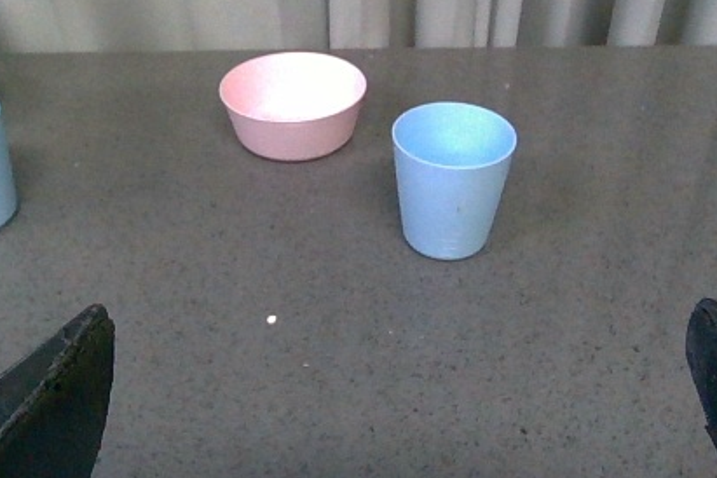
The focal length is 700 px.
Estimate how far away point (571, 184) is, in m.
0.530
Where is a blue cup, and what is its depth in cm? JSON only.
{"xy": [454, 147], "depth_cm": 47.7}
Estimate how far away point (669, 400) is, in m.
0.364
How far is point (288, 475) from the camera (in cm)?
33.0
